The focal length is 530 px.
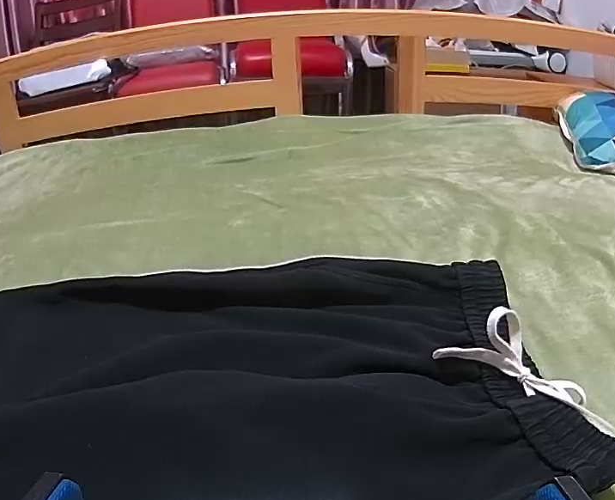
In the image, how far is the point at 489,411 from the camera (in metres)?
0.389

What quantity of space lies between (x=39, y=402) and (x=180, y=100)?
2.814 ft

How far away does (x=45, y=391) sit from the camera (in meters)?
0.435

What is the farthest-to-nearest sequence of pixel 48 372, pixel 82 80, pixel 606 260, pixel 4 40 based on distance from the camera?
pixel 4 40
pixel 82 80
pixel 606 260
pixel 48 372

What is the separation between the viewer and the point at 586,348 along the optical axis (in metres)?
0.483

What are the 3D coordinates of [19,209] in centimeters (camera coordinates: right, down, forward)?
(-51.5, -8.9, 85.4)

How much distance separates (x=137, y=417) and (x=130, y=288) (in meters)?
0.225

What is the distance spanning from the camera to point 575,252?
0.647m

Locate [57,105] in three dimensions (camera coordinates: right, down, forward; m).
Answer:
(-0.913, -0.563, 1.767)

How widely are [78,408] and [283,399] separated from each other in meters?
0.159

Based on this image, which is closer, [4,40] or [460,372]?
[460,372]

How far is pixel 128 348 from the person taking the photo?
0.483m

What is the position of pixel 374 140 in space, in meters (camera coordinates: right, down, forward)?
(0.127, -0.214, 1.011)

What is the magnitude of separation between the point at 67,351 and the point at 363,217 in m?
0.434

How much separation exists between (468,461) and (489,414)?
45mm

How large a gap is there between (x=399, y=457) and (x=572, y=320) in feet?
0.967

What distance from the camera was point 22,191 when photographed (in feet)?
3.007

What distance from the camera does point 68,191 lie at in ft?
2.933

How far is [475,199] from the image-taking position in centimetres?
79.3

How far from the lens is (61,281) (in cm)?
57.9

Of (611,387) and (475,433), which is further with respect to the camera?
(611,387)

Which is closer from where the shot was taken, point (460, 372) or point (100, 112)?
point (460, 372)

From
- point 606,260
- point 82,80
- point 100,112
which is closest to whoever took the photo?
point 606,260
